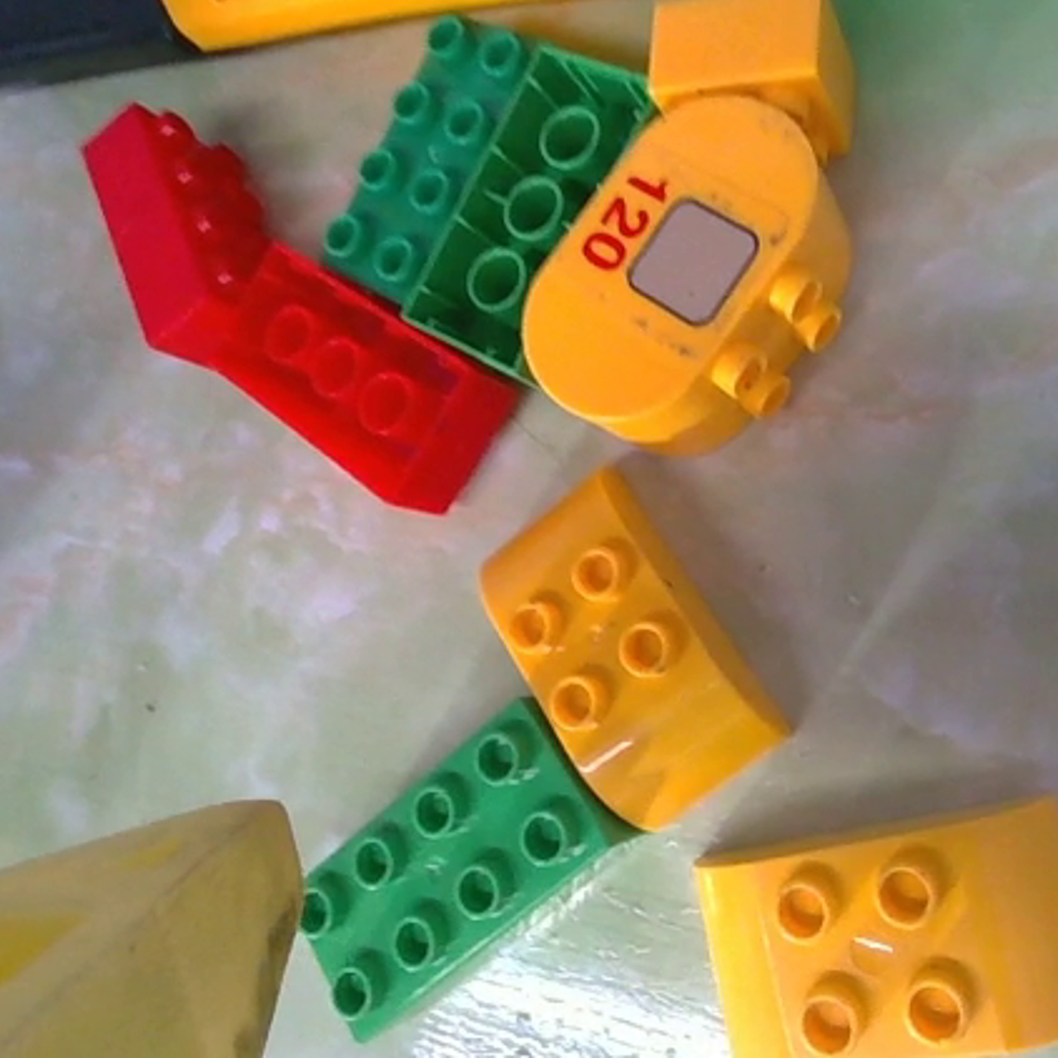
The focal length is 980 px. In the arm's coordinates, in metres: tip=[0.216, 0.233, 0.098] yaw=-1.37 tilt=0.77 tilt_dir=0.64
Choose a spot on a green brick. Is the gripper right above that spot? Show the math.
Green brick: pixel (455, 858)
Going straight down, the gripper lands at: (874, 772)
Offset right in the picture: about -0.072 m
Offset up in the picture: about -0.014 m
Picture right, in the arm's axes = (cos(yaw), sin(yaw)) = (cos(-1.37), sin(-1.37)) = (0.199, -0.980)
Picture up, in the arm's axes = (-sin(yaw), cos(yaw)) = (0.980, 0.199)
Move = offset right * picture right + offset up * picture up = -0.072 * (0.199, -0.980) + (-0.014) * (0.980, 0.199) = (-0.028, 0.068) m
Target = tip + move = (0.216, 0.233) + (-0.028, 0.068) = (0.188, 0.301) m
Length of the move = sqrt((-0.028)^2 + 0.068^2) = 0.074 m
Lined up (within 0.02 m)? 0.074 >= 0.02, so no
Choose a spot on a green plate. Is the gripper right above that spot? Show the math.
Green plate: pixel (497, 181)
Going straight down, the gripper lands at: (874, 772)
Offset right in the picture: about -0.066 m
Offset up in the picture: about 0.118 m
Picture right, in the arm's axes = (cos(yaw), sin(yaw)) = (cos(-1.37), sin(-1.37)) = (0.199, -0.980)
Picture up, in the arm's axes = (-sin(yaw), cos(yaw)) = (0.980, 0.199)
Move = offset right * picture right + offset up * picture up = -0.066 * (0.199, -0.980) + 0.118 * (0.980, 0.199) = (0.103, 0.088) m
Target = tip + move = (0.216, 0.233) + (0.103, 0.088) = (0.319, 0.321) m
Length of the move = sqrt(0.103^2 + 0.088^2) = 0.135 m
Lined up (within 0.02 m)? 0.135 >= 0.02, so no
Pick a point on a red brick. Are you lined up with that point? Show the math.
Red brick: pixel (284, 319)
Going straight down, the gripper lands at: (874, 772)
Offset right in the picture: about -0.116 m
Offset up in the picture: about 0.095 m
Picture right, in the arm's axes = (cos(yaw), sin(yaw)) = (cos(-1.37), sin(-1.37)) = (0.199, -0.980)
Picture up, in the arm's axes = (-sin(yaw), cos(yaw)) = (0.980, 0.199)
Move = offset right * picture right + offset up * picture up = -0.116 * (0.199, -0.980) + 0.095 * (0.980, 0.199) = (0.070, 0.133) m
Target = tip + move = (0.216, 0.233) + (0.070, 0.133) = (0.286, 0.366) m
Length of the move = sqrt(0.070^2 + 0.133^2) = 0.150 m
Lined up (within 0.02 m)? 0.150 >= 0.02, so no
